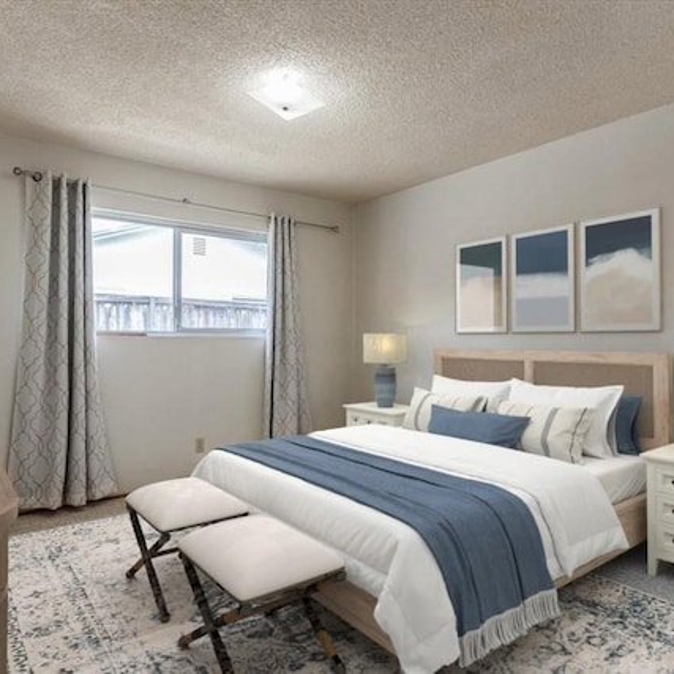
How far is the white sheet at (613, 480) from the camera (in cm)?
273.6
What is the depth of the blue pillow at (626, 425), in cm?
301.6
